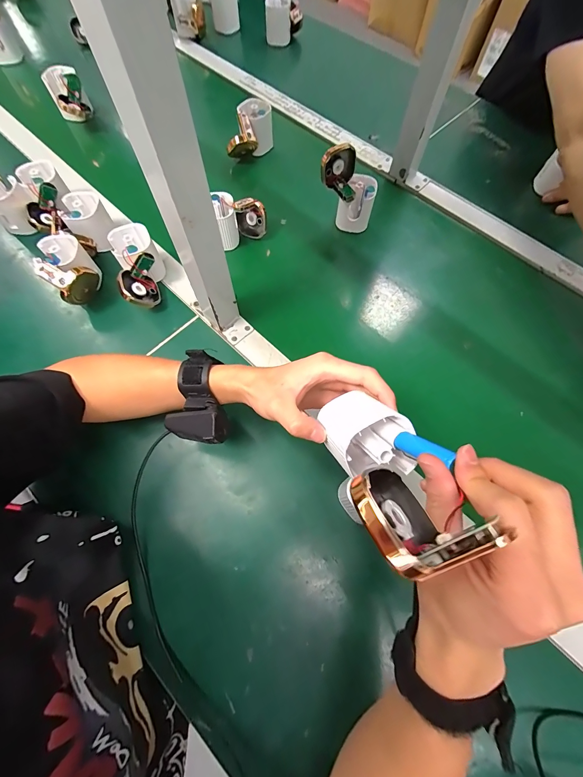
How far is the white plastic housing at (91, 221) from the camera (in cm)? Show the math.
Edges: (70, 192), (106, 252)
Real size ≈ 10.6 cm
Apparent size = √((106 − 70)² + (252 − 192)²) = 70 px
Focal length ≈ 310 px
Depth = focal length × real size ÷ apparent size = 310 × 10.6 ÷ 70 = 46.9 cm
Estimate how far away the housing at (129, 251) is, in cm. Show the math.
Edges: (130, 223), (157, 282)
Real size ≈ 9.6 cm
Apparent size = √((157 − 130)² + (282 − 223)²) = 65 px
Depth = focal length × real size ÷ apparent size = 310 × 9.6 ÷ 65 = 45.8 cm
